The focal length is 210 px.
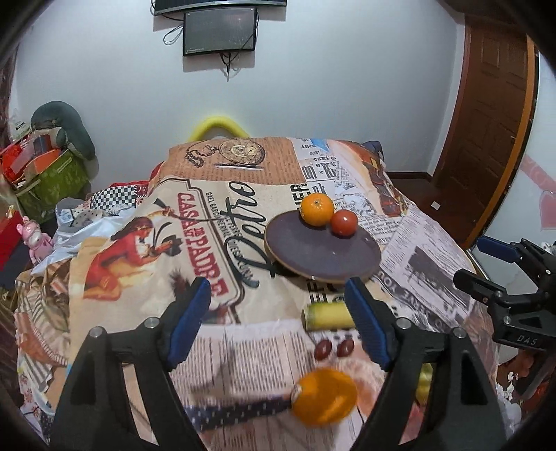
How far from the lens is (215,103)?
107.5 centimetres

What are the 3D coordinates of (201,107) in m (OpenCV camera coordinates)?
(-0.455, -0.687, 1.065)

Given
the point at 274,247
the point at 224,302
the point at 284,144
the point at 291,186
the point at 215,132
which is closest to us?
the point at 224,302

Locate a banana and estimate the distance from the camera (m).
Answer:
(327, 316), 0.232 m

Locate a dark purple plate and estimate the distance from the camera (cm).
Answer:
[320, 252], 34.1 cm

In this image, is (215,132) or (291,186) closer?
(291,186)

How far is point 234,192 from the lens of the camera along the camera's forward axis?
0.452 m

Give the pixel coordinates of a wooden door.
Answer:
(487, 121)

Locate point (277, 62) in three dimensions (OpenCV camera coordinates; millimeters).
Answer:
(-8, -941, 986)

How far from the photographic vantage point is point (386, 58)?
1032 millimetres

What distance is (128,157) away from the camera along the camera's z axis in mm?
1099

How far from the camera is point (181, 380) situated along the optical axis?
0.169 m

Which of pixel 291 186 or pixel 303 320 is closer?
pixel 303 320

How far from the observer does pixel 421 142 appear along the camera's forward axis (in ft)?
5.234

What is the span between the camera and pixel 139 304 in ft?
0.750

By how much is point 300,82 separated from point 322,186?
981 mm

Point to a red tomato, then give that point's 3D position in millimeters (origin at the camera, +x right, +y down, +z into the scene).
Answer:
(343, 223), at (112, -1, 361)

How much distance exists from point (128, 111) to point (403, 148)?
2150mm

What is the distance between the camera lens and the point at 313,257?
0.325 metres

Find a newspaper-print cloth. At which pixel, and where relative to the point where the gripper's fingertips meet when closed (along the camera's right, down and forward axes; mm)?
(195, 222), offset (-154, -37, 242)

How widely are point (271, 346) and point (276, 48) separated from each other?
1349 mm

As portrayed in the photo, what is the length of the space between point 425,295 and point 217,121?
1.263 meters
